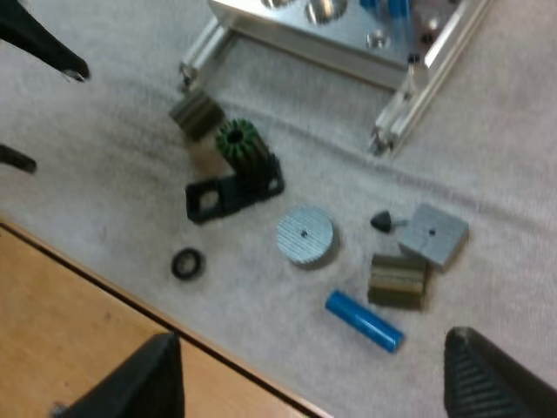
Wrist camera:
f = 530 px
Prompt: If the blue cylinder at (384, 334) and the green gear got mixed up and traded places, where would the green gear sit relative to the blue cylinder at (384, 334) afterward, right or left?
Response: Right

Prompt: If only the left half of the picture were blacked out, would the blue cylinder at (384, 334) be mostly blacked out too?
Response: No

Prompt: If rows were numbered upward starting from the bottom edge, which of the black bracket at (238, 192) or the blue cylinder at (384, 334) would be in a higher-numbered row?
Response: The black bracket

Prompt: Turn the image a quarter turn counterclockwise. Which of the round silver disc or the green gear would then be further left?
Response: The green gear

